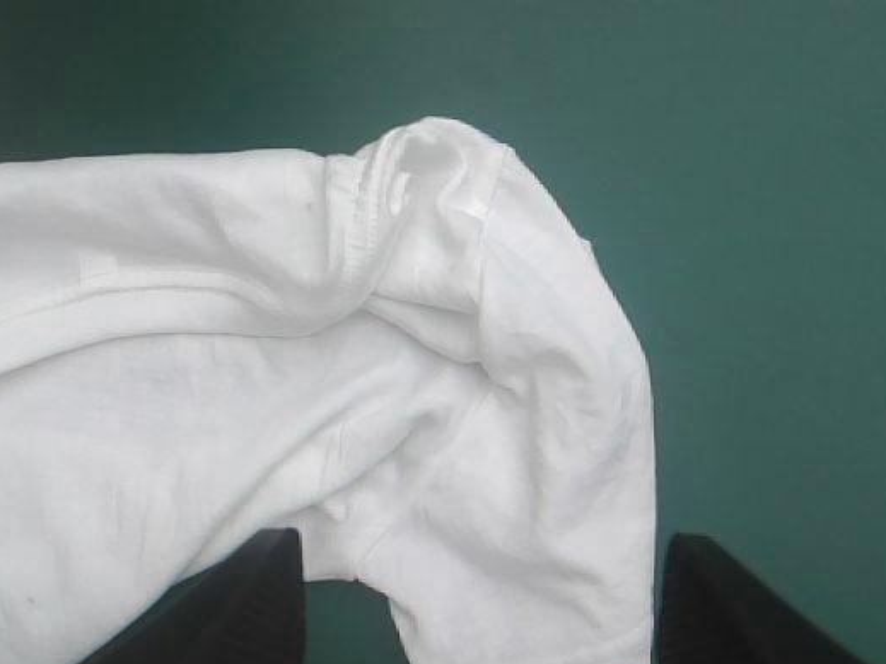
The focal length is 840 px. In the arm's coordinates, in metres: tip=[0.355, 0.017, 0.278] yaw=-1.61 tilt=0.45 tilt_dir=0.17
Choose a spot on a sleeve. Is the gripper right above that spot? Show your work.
Sleeve: at (511, 562)
Going straight down, the gripper lands at: (521, 495)
Error right in the image ≈ -0.003 m
Error up in the image ≈ -0.024 m
Image right, in the arm's axes = (cos(yaw), sin(yaw)) = (cos(-1.61), sin(-1.61)) = (-0.039, -0.999)
Image up, in the arm's axes = (-sin(yaw), cos(yaw)) = (0.999, -0.039)
Move = error right · image right + error up · image up = -0.003 · (-0.039, -0.999) + (-0.024) · (0.999, -0.039) = (-0.024, 0.004) m
New position = tip + move = (0.355, 0.017) + (-0.024, 0.004) = (0.331, 0.021) m
Length of the move = √((-0.024)² + 0.004²) = 0.024 m
Lined up (within 0.02 m)? 0.024 ≥ 0.02, so no
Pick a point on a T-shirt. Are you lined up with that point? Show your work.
T-shirt: at (374, 350)
Going straight down, the gripper lands at: (521, 495)
Error right in the image ≈ -0.056 m
Error up in the image ≈ 0.052 m
Image right, in the arm's axes = (cos(yaw), sin(yaw)) = (cos(-1.61), sin(-1.61)) = (-0.039, -0.999)
Image up, in the arm's axes = (-sin(yaw), cos(yaw)) = (0.999, -0.039)
Move = error right · image right + error up · image up = -0.056 · (-0.039, -0.999) + 0.052 · (0.999, -0.039) = (0.054, 0.054) m
New position = tip + move = (0.355, 0.017) + (0.054, 0.054) = (0.409, 0.071) m
Length of the move = √(0.054² + 0.054²) = 0.076 m
Lined up (within 0.02 m)? 0.076 ≥ 0.02, so no
